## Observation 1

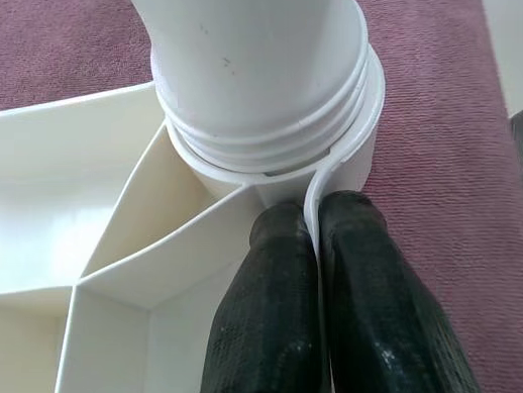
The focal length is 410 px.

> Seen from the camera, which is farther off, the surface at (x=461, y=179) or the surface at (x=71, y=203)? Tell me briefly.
Probably the surface at (x=71, y=203).
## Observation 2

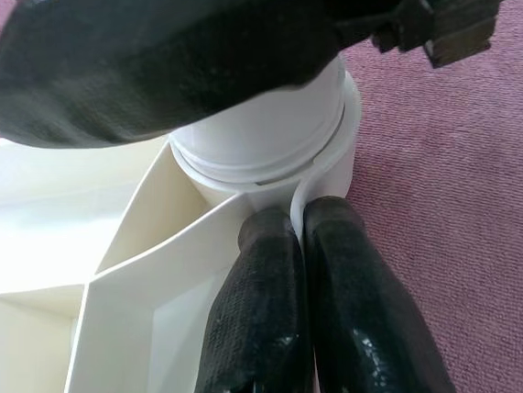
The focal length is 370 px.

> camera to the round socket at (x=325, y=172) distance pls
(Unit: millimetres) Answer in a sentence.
It's about 103 millimeters away.
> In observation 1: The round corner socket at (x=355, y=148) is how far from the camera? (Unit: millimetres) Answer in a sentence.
The round corner socket at (x=355, y=148) sits about 90 millimeters away.
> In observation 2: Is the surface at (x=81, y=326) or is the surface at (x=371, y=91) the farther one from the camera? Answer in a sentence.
The surface at (x=371, y=91) lies farther out.
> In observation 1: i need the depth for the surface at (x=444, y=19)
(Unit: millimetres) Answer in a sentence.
The surface at (x=444, y=19) sits about 188 millimeters away.
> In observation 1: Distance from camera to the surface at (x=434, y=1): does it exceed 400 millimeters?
No.
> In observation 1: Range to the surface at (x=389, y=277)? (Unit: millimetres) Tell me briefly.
62 millimeters, roughly.
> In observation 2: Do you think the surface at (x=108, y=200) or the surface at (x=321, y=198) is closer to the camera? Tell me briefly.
The surface at (x=321, y=198), I think.
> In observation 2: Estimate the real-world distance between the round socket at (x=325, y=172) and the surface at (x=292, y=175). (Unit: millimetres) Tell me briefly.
roughly 13 millimeters
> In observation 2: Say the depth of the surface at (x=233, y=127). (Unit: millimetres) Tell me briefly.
Roughly 83 millimeters from the viewpoint.
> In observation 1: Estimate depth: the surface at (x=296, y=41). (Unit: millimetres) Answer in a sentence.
The surface at (x=296, y=41) sits about 72 millimeters away.
